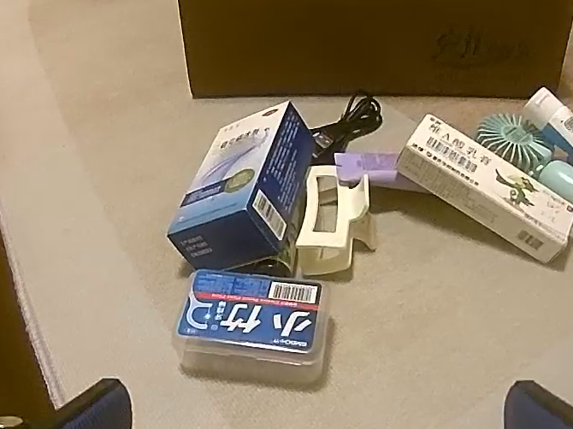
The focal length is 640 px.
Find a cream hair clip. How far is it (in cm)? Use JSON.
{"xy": [331, 221], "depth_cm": 43.2}
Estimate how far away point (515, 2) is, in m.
0.49
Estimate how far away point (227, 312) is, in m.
0.35
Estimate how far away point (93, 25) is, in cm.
68.5
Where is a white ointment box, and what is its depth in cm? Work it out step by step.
Pixel: (487, 185)
Opposite edges: (409, 139), (570, 242)
Size in the image = √((570 − 409)² + (242 − 139)²) = 191 px
Real size ≈ 12.8 cm
Distance from the camera = focal length × real size / size in the image = 640 × 12.8 / 191 = 42.9 cm
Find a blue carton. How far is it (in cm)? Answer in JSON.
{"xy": [241, 182], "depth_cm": 39.1}
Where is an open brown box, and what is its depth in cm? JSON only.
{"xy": [375, 49], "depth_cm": 52.9}
